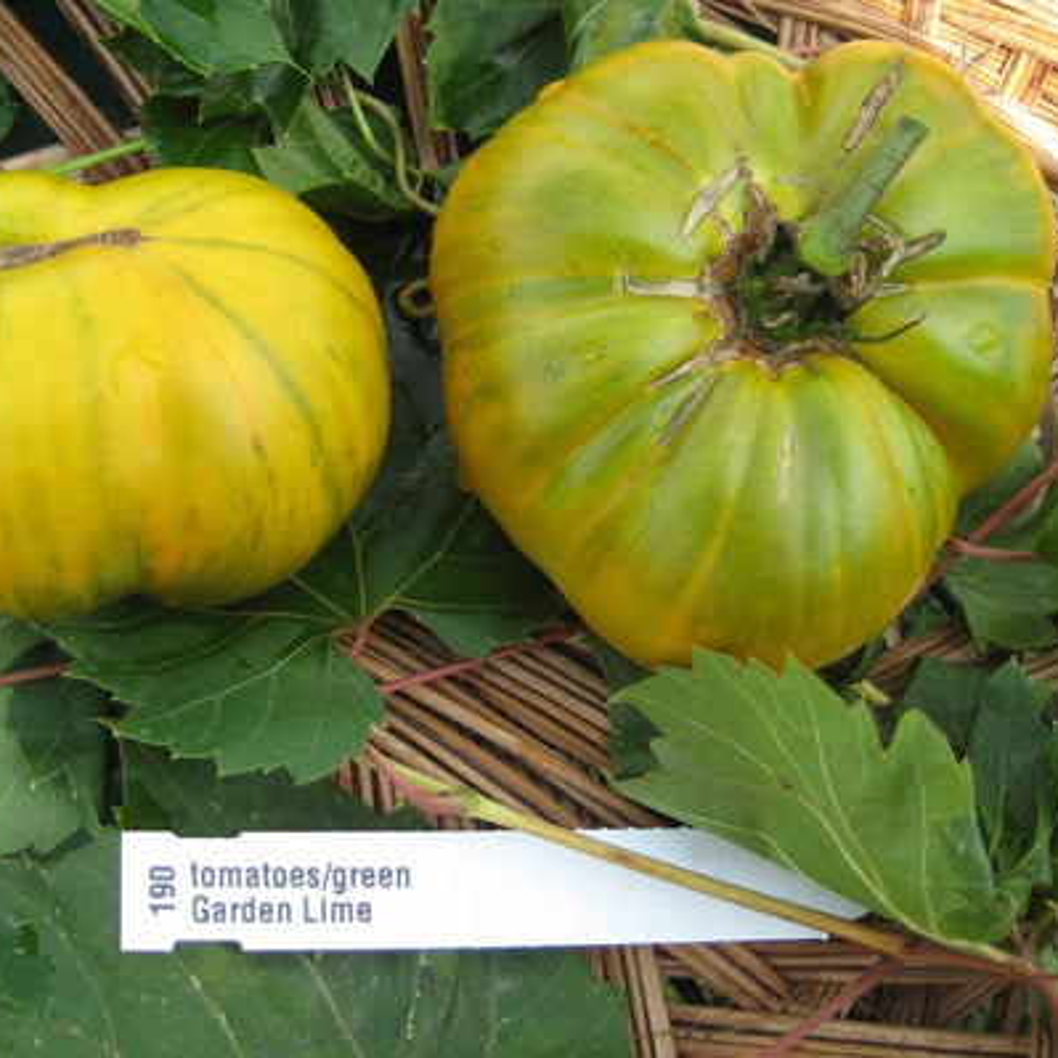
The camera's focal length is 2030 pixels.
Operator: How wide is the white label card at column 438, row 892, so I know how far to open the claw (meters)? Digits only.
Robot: 0.019
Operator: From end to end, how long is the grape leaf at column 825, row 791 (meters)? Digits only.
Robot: 0.069
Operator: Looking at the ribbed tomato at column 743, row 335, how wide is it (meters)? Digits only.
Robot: 0.102
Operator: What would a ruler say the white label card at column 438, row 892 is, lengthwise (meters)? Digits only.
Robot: 0.123
